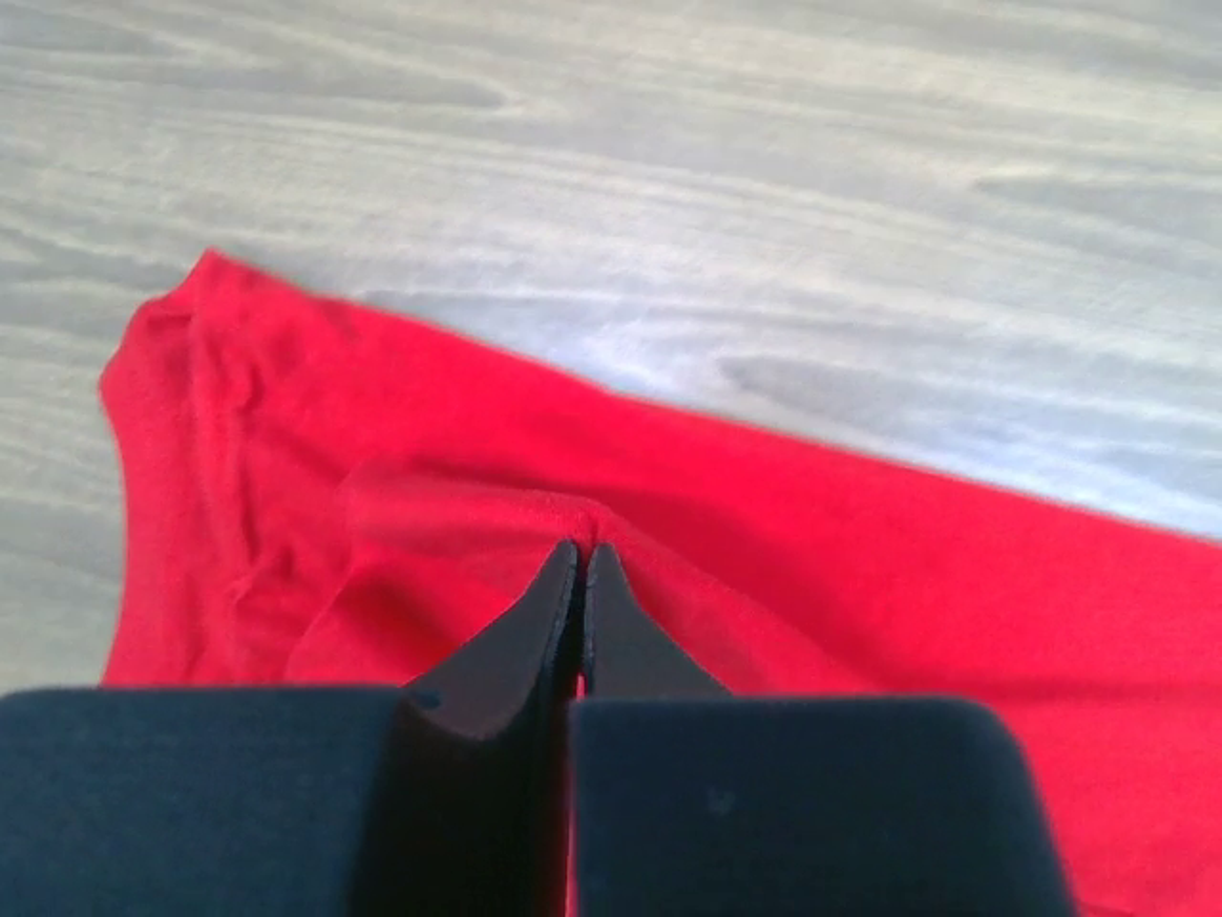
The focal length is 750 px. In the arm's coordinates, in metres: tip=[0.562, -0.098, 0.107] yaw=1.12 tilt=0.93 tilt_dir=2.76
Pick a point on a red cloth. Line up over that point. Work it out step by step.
Red cloth: pixel (354, 478)
Spot straight below the gripper: (617, 542)
Offset right in the picture ≈ -0.084 m
Offset up in the picture ≈ 0.019 m
Picture right, in the arm's axes = (cos(yaw), sin(yaw)) = (cos(1.12), sin(1.12)) = (0.436, 0.900)
Picture up, in the arm's axes = (-sin(yaw), cos(yaw)) = (-0.900, 0.436)
Move = offset right * picture right + offset up * picture up = -0.084 * (0.436, 0.900) + 0.019 * (-0.900, 0.436) = (-0.054, -0.067) m
New position = tip + move = (0.562, -0.098) + (-0.054, -0.067) = (0.508, -0.165) m
Length of the move = sqrt((-0.054)^2 + (-0.067)^2) = 0.086 m
Lined up before the move (within 0.02 m)? 0.086 >= 0.02, so no
